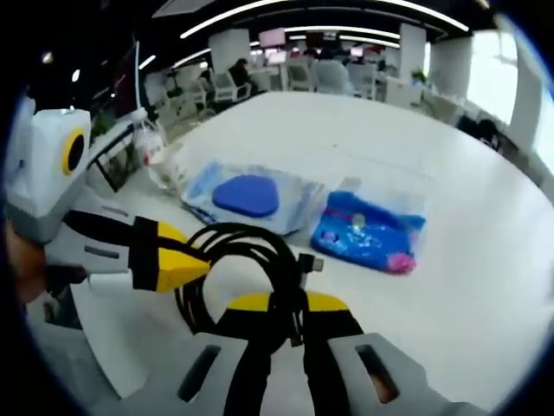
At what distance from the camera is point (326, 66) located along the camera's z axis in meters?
1.582

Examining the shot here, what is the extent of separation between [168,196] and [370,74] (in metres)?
3.001

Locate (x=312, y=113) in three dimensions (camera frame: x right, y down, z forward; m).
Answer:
(0.087, -0.320, 0.541)

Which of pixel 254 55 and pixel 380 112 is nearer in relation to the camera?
pixel 380 112

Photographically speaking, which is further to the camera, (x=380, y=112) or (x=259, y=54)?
(x=259, y=54)

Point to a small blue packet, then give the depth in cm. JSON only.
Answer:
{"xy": [367, 230], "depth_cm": 20.5}

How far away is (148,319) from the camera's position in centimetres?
15.2

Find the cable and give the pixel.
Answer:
(257, 230)

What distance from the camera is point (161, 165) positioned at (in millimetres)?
247

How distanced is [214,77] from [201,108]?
1131mm

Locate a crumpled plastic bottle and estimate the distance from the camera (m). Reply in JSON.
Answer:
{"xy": [151, 147], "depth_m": 0.262}

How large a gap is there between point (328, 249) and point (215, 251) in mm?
122

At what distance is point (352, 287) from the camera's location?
17.6cm

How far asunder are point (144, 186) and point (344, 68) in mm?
2276

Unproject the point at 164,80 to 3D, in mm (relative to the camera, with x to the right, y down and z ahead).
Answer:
(-3196, -3471, 3113)

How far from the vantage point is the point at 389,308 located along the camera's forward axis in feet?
0.499

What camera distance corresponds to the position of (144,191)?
33.4 cm

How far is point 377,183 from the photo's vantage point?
28.5 cm

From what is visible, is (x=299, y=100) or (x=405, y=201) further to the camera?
(x=299, y=100)

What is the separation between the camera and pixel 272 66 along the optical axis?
2626mm
